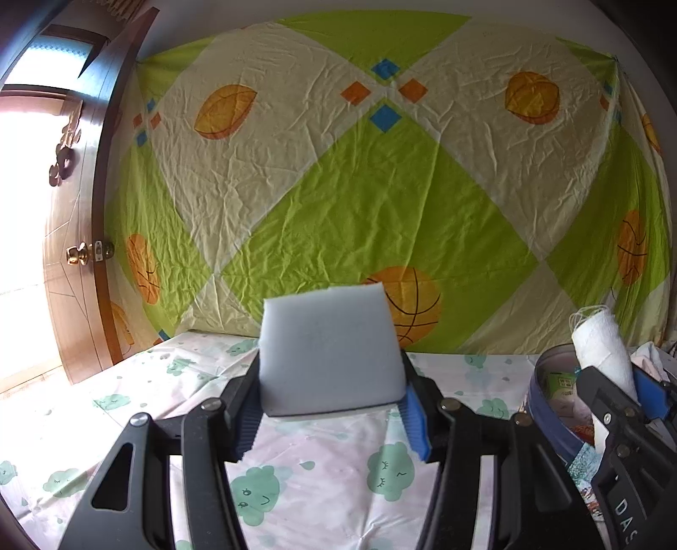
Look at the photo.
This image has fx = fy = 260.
Prompt: how far between the white sponge at pixel 330,351 and the bed sheet at pixel 296,466
Answer in inches. Digits only.
Response: 6.6

Prompt: For this image, determine the depth of the bed sheet at pixel 296,466. Answer in inches. Digits only.
Response: 7.6

Prompt: How far is the point at 397,328 from me, looking through this camera? Answer in inches. Digits only.
Response: 15.7

Prompt: Next: the point at 371,321 or the point at 304,455, which is closer to the camera?
Response: point at 371,321

Prompt: Estimate the distance between the camera and the white sponge at pixel 330,351. Answer in inches. Digits only.
Response: 3.9

Prompt: Depth of the point at 442,411 from the viewer? Answer in inches. Digits only.
Response: 2.9

